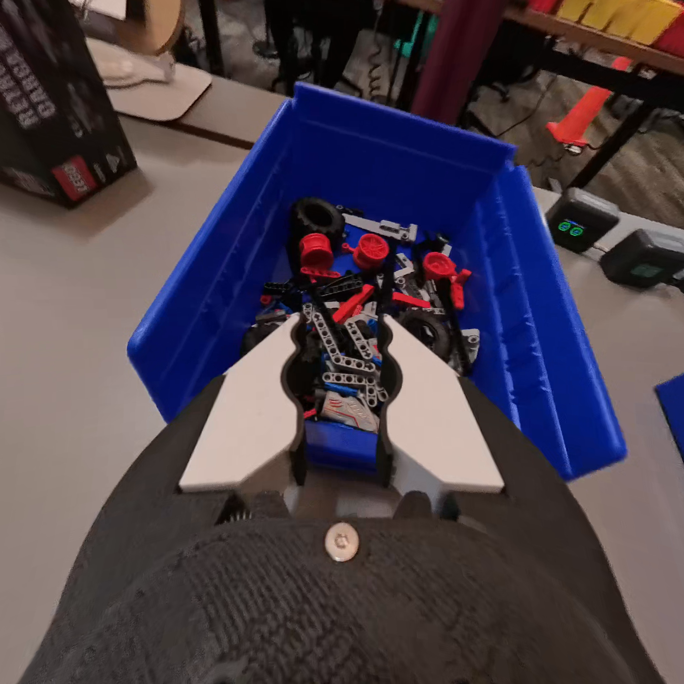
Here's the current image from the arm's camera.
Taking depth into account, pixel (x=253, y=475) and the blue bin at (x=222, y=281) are 5 in apart.
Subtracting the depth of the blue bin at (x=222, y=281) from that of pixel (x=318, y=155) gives 5 in.
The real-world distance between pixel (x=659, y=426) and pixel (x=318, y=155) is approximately 18 in.
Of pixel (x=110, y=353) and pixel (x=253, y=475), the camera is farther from pixel (x=110, y=353).
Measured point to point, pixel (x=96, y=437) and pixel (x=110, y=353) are 2 in apart.
